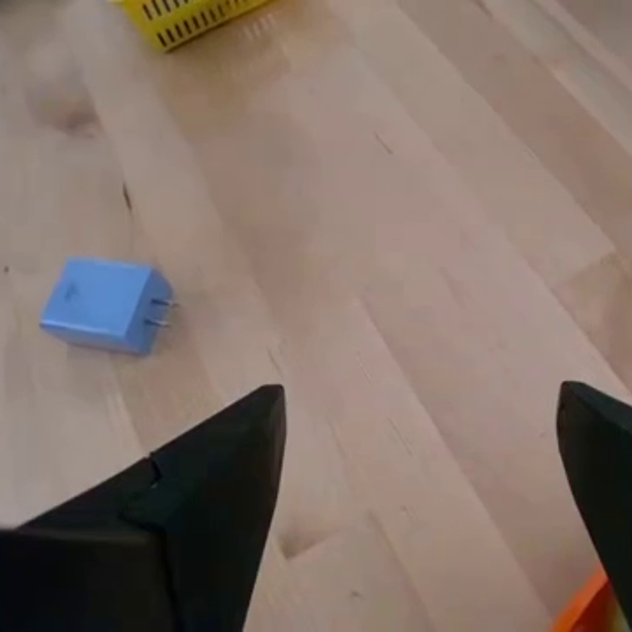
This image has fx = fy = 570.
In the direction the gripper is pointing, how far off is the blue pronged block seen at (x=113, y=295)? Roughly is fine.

20 centimeters

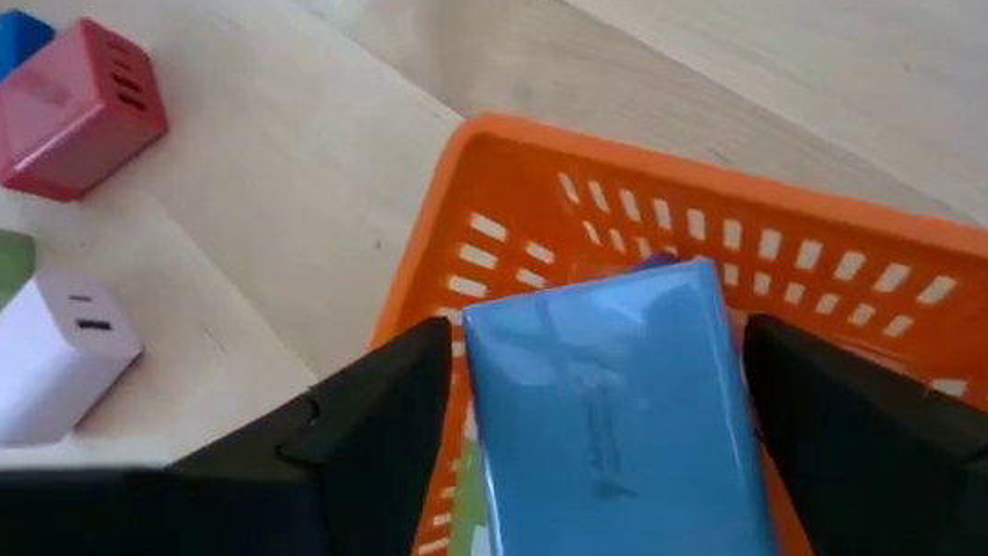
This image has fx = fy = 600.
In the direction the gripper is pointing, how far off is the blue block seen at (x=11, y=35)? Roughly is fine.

17 centimeters

